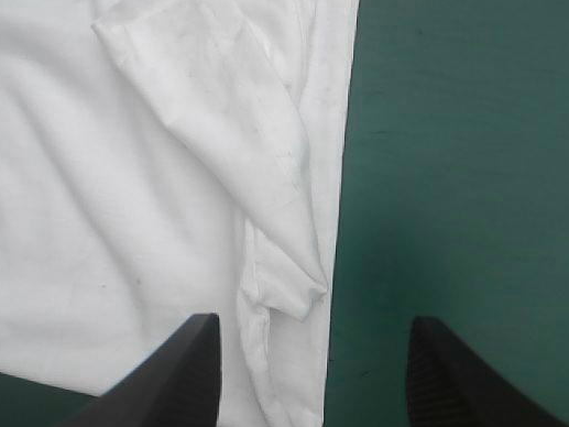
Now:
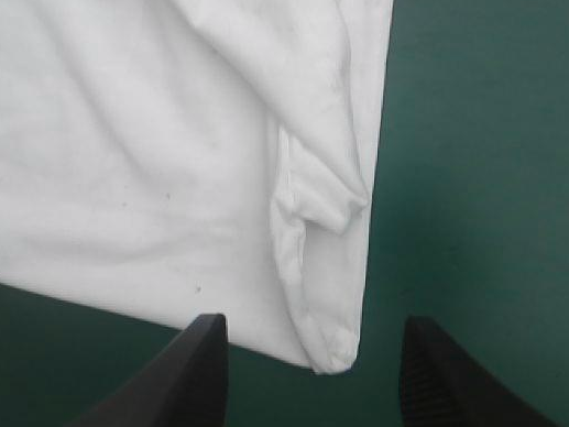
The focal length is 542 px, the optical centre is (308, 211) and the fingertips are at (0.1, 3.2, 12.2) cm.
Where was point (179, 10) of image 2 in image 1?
[153, 110]
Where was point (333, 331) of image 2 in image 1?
[299, 414]
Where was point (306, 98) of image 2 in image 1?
[269, 194]
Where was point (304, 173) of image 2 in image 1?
[267, 263]
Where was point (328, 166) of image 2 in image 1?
[290, 256]
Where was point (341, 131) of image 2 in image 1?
[302, 223]
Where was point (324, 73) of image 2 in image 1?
[285, 170]
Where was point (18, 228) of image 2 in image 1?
out of view
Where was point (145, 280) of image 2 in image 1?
[121, 362]
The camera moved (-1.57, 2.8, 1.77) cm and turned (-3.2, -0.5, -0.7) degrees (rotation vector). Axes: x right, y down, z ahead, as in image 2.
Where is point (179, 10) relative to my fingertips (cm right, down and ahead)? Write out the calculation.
In image 1: (153, 110)
Lens distortion: small
Without the rotation = (153, 110) rotated by (3.2, 0.5, 0.7) degrees = (158, 77)
Shift in y = 77 - 10 = 67 px
Pixels from centre = 77 - 211 = -134 px
Depth = (focal length * move down - pixels from centre * move ahead) / shift = (542 * 2.8 - (-134) * 1.77) / 67 = (1517.6 - (-237.18)) / 67 = 1754.78 / 67 = 26.2 cm
Right of the camera = (x - centre x) * depth / focal length = (179 - 308) * 26.2 / 542 = -6.2 cm
Down from the camera = (y - centre y) * depth / focal length = (10 - 211) * 26.2 / 542 = -9.7 cm
Offset = (right, down, depth) - fingertips = (-6.2, -9.7, 26.2) - (0.1, 3.2, 12.2) = (-6.3, -12.9, 14.0) cm
If I closed now, would that point be between the fingertips? no
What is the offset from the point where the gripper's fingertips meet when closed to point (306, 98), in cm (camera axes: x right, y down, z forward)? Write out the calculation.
In image 1: (269, 194)
Lens distortion: small
Without the rotation = (269, 194) rotated by (3.2, 0.5, 0.7) degrees = (274, 163)
Shift in y = 163 - 98 = 65 px
Pixels from centre = 163 - 211 = -48 px
Depth = (focal length * move down - pixels from centre * move ahead) / shift = (542 * 2.8 - (-48) * 1.77) / 65 = (1517.6 - (-84.96)) / 65 = 1602.56 / 65 = 24.7 cm
Right of the camera = (x - centre x) * depth / focal length = (306 - 308) * 24.7 / 542 = -0.1 cm
Down from the camera = (y - centre y) * depth / focal length = (98 - 211) * 24.7 / 542 = -5.1 cm
Offset = (right, down, depth) - fingertips = (-0.1, -5.1, 24.7) - (0.1, 3.2, 12.2) = (-0.2, -8.3, 12.5) cm
If I closed now, would that point be between the fingertips? no
